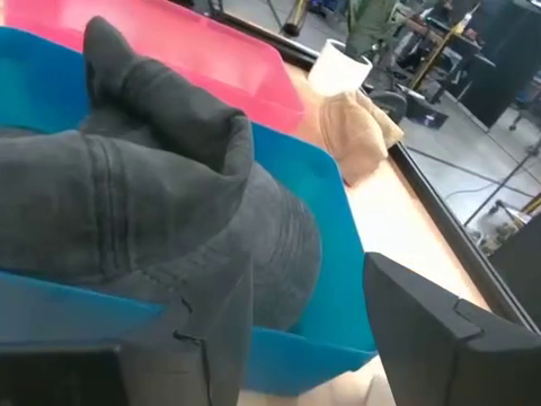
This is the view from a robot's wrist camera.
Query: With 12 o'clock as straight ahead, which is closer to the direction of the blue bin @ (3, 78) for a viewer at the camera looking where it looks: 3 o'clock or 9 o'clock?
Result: 9 o'clock
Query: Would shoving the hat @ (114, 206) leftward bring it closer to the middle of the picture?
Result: no
